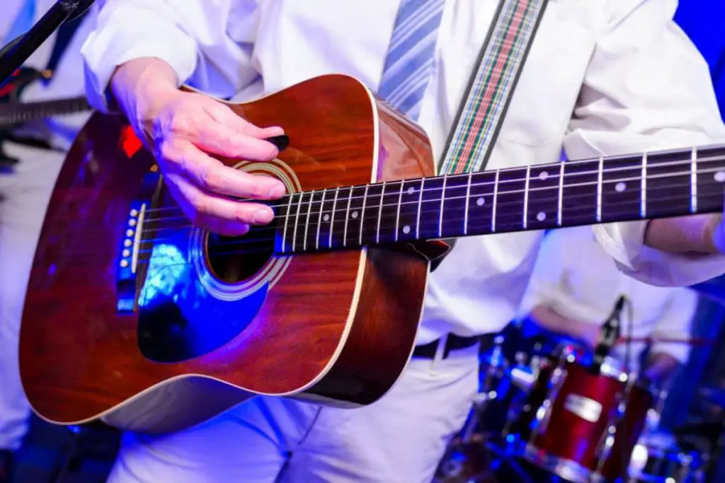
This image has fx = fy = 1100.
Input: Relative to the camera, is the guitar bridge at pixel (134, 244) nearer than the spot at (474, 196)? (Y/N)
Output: N
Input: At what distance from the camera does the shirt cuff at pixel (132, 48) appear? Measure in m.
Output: 1.14 metres.
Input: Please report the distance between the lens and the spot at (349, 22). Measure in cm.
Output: Roughly 110 centimetres.
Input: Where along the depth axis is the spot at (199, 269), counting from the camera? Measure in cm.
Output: Depth: 105 centimetres.
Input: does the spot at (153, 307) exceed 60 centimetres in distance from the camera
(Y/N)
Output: Y
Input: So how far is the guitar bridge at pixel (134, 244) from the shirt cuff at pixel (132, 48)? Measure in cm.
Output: 20 centimetres or so.
